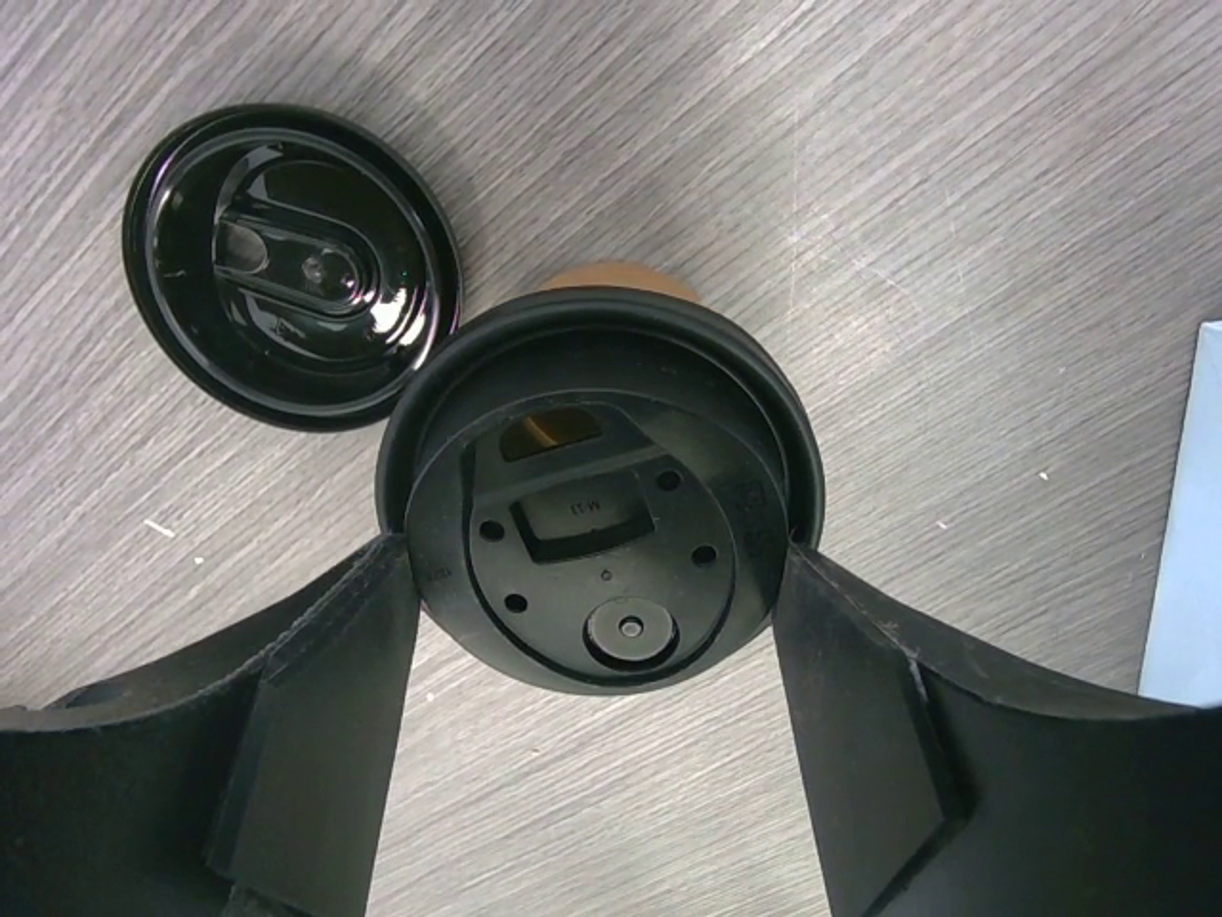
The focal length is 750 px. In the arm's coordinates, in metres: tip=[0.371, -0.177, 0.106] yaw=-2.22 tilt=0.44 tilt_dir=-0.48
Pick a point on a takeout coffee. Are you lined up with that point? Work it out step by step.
Takeout coffee: pixel (600, 516)
Spot straight below the gripper: (596, 554)
Error right in the picture ≈ 0.002 m
Error up in the picture ≈ 0.013 m
Picture right, in the arm's axes = (cos(yaw), sin(yaw)) = (cos(-2.22), sin(-2.22)) = (-0.605, -0.797)
Picture up, in the arm's axes = (-sin(yaw), cos(yaw)) = (0.797, -0.605)
Move = error right × picture right + error up × picture up = 0.002 × (-0.605, -0.797) + 0.013 × (0.797, -0.605) = (0.009, -0.009) m
New position = tip + move = (0.371, -0.177) + (0.009, -0.009) = (0.380, -0.186) m
Length of the move = √(0.009² + (-0.009)²) = 0.013 m
Lined up (within 0.02 m)? 0.013 < 0.02, so yes
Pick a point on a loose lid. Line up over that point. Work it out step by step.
Loose lid: pixel (289, 264)
Spot straight below the gripper: (596, 554)
Error right in the picture ≈ -0.096 m
Error up in the picture ≈ 0.040 m
Picture right, in the arm's axes = (cos(yaw), sin(yaw)) = (cos(-2.22), sin(-2.22)) = (-0.605, -0.797)
Picture up, in the arm's axes = (-sin(yaw), cos(yaw)) = (0.797, -0.605)
Move = error right × picture right + error up × picture up = -0.096 × (-0.605, -0.797) + 0.040 × (0.797, -0.605) = (0.090, 0.052) m
New position = tip + move = (0.371, -0.177) + (0.090, 0.052) = (0.461, -0.125) m
Length of the move = √(0.090² + 0.052²) = 0.104 m
Lined up before moving (within 0.02 m)? 0.104 ≥ 0.02, so no
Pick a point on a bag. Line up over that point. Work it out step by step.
Bag: pixel (1188, 516)
Spot straight below the gripper: (596, 554)
Error right in the picture ≈ 0.185 m
Error up in the picture ≈ -0.038 m (measured parallel to the ground, though from here the point appears above the landing spot)
Picture right, in the arm's axes = (cos(yaw), sin(yaw)) = (cos(-2.22), sin(-2.22)) = (-0.605, -0.797)
Picture up, in the arm's axes = (-sin(yaw), cos(yaw)) = (0.797, -0.605)
Move = error right × picture right + error up × picture up = 0.185 × (-0.605, -0.797) + (-0.038) × (0.797, -0.605) = (-0.142, -0.124) m
New position = tip + move = (0.371, -0.177) + (-0.142, -0.124) = (0.229, -0.301) m
Length of the move = √((-0.142)² + (-0.124)²) = 0.189 m
Lined up before moving (within 0.02 m)? 0.189 ≥ 0.02, so no
